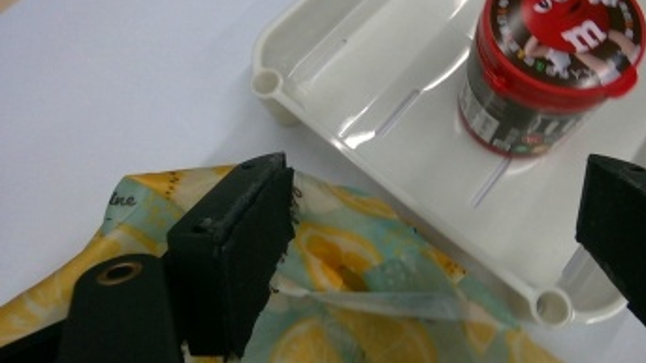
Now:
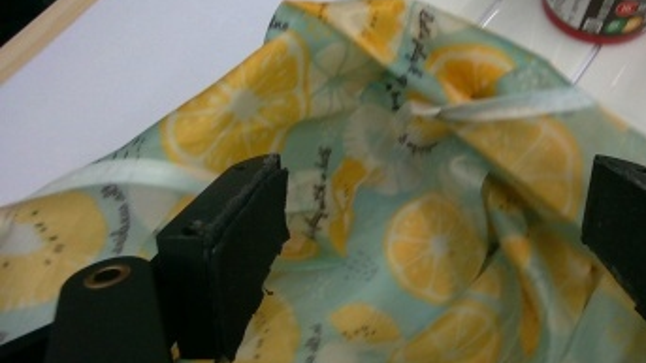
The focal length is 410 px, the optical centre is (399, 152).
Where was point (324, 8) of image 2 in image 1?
[174, 186]
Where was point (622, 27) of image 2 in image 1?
[530, 149]
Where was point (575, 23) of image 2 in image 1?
[485, 138]
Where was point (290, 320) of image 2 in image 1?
out of view
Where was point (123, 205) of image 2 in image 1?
out of view
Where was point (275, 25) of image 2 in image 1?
[117, 201]
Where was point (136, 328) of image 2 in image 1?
on the gripper
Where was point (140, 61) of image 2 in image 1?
[15, 123]
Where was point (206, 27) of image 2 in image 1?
[97, 88]
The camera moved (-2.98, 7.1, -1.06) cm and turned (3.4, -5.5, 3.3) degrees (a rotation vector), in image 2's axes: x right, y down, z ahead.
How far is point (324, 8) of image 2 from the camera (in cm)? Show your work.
Same point in image 1: (174, 186)
Lens distortion: small
With the camera's turn undone = (174, 186) rotated by (-3.4, 5.5, -3.3) degrees = (224, 220)
Shift in y = 220 - 8 = 212 px
Pixels from centre = 220 - 152 = 68 px
Depth = (focal length × move down - pixels from centre × move ahead) / shift = (410 × 7.1 - 68 × (-1.06)) / 212 = (2911 - (-72.08)) / 212 = 2983.08 / 212 = 14.1 cm
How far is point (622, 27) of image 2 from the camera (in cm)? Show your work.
Same point in image 1: (530, 149)
Lens distortion: small
With the camera's turn undone = (530, 149) rotated by (-3.4, 5.5, -3.3) degrees = (575, 165)
Shift in y = 165 - 27 = 138 px
Pixels from centre = 165 - 152 = 13 px
Depth = (focal length × move down - pixels from centre × move ahead) / shift = (410 × 7.1 - 13 × (-1.06)) / 138 = (2911 - (-13.78)) / 138 = 2924.78 / 138 = 21.2 cm
